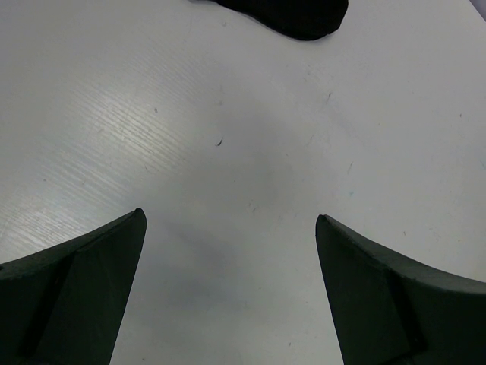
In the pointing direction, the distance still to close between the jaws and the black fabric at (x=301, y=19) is 0.261m.
